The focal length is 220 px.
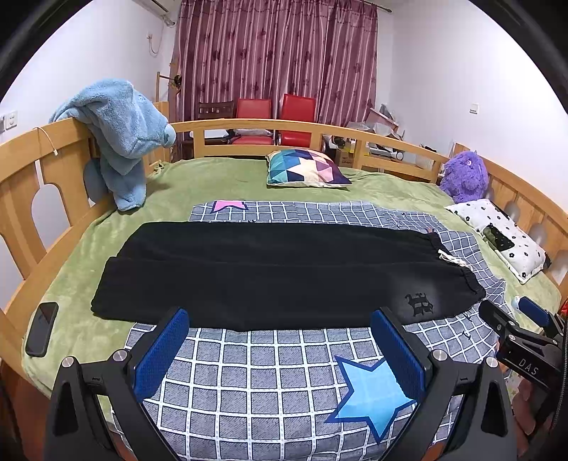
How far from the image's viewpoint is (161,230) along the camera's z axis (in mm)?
536

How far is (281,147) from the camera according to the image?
1.106 m

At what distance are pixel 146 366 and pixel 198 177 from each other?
982 mm

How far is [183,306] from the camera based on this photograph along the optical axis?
0.356m

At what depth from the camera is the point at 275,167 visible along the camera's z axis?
89.6cm

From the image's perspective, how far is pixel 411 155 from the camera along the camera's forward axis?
1.804 metres

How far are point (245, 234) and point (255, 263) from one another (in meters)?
0.112

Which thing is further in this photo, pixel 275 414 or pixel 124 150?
pixel 124 150

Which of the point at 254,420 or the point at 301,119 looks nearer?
the point at 254,420

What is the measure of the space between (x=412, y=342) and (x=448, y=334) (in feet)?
1.362

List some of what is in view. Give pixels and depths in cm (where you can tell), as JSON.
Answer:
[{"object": "green blanket", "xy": [213, 177], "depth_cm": 92.0}, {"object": "phone", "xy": [42, 328]}, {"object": "patterned cushion", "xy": [305, 168], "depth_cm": 88.4}, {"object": "wooden rail", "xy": [249, 124], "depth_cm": 101.3}, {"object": "grey checked sheet", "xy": [266, 383], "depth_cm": 26.8}]

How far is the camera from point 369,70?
1782mm

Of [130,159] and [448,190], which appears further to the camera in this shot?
[448,190]

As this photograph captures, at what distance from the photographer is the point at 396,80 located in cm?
174.7

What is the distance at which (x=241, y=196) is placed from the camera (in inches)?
30.76

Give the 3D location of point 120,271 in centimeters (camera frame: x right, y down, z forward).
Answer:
(-33.8, 5.2, 37.5)

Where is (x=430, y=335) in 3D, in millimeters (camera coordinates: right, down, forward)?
(301, 176, 337)

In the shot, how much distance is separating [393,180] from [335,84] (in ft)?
5.337
